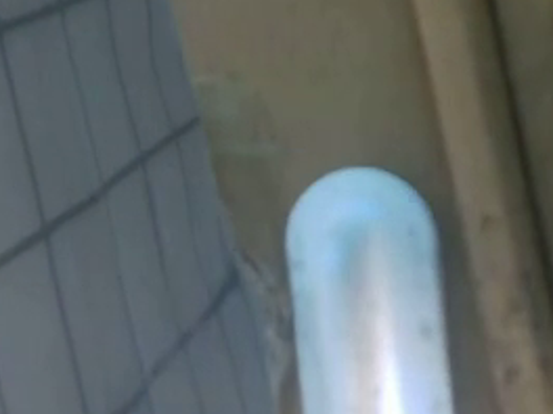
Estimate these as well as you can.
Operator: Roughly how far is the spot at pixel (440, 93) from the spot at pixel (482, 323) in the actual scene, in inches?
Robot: approx. 1.0 inches
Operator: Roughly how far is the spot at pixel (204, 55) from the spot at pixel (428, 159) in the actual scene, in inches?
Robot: approx. 1.0 inches
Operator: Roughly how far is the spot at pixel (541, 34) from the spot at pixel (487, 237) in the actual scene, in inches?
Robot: approx. 0.8 inches
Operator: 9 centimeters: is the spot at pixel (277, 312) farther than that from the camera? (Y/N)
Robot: Y
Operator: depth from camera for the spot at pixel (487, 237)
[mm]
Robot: approx. 127 millimeters
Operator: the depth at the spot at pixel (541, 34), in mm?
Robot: approx. 121 millimeters
